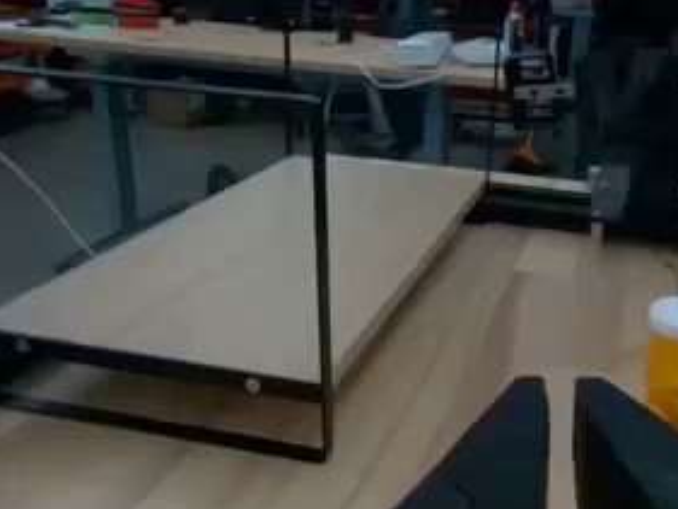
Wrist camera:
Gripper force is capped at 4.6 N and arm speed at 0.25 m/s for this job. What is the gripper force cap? The gripper force cap is 4.6 N.
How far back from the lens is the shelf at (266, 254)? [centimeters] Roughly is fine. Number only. 54
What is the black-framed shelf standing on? A wooden tabletop
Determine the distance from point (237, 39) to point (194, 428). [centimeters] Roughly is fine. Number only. 245
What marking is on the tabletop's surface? It has a wood grain pattern with lighter and darker areas.
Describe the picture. A wooden shelf in a black metal frame stands on a wood table in a workshop, with a dark gripper and an orange bottle with a white lid at the lower right.
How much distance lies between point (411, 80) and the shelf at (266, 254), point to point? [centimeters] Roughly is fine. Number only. 170
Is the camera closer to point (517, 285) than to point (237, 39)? Yes.
